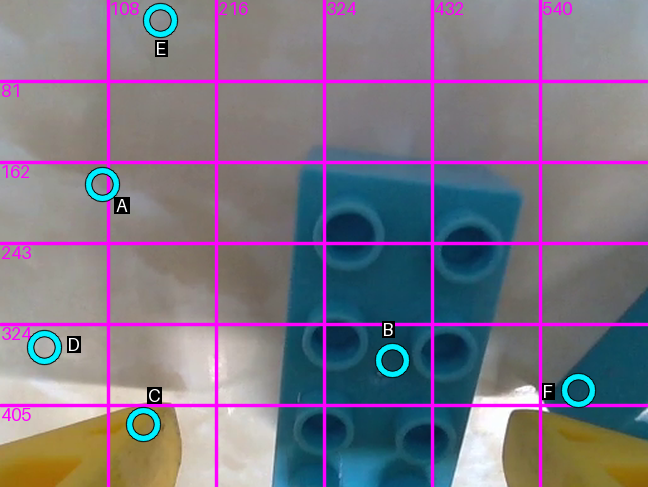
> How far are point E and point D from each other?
Roughly 68 millimeters in a straight line.
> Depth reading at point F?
Roughly 94 millimeters from the viewpoint.
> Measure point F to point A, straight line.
Straight line: 98 millimeters.
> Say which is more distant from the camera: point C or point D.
The farther one is point D.
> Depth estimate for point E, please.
It's about 81 millimeters away.
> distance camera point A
The camera is 90 millimeters from point A.
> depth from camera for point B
Depth: 76 millimeters.
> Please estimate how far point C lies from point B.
Around 42 millimeters.
